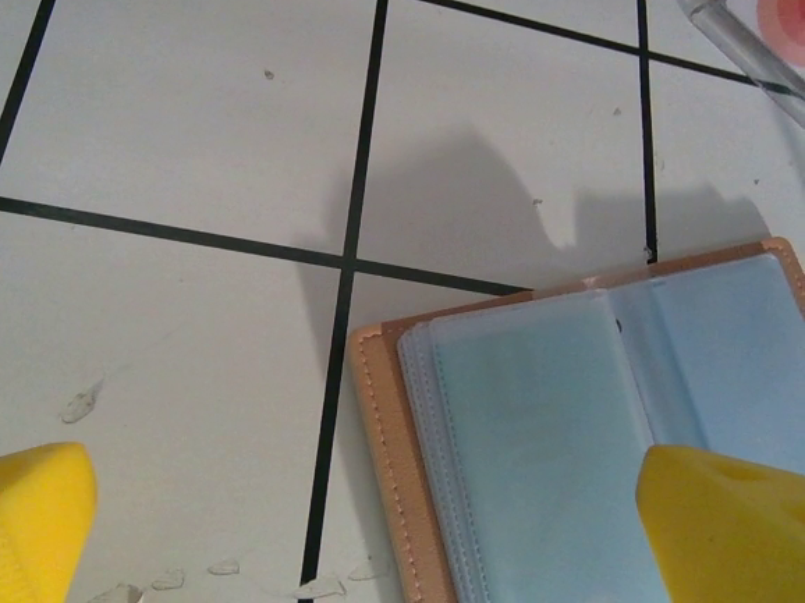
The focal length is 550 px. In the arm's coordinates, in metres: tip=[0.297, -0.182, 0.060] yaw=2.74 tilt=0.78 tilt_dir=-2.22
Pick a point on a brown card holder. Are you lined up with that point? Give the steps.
Brown card holder: at (385, 408)
Where the gripper would land if lowered straight down: (316, 459)
Gap right in the picture ~ 0.017 m
Gap up in the picture ~ 0.013 m
Picture right, in the arm's axes = (cos(yaw), sin(yaw)) = (cos(2.74), sin(2.74)) = (-0.920, 0.391)
Picture up, in the arm's axes = (-sin(yaw), cos(yaw)) = (-0.391, -0.920)
Move = gap right * picture right + gap up * picture up = 0.017 * (-0.920, 0.391) + 0.013 * (-0.391, -0.920) = (-0.021, -0.005) m
New position = tip + move = (0.297, -0.182) + (-0.021, -0.005) = (0.276, -0.187) m
Length of the move = sqrt((-0.021)**2 + (-0.005)**2) = 0.022 m
Lined up (within 0.02 m)? 0.022 >= 0.02, so no
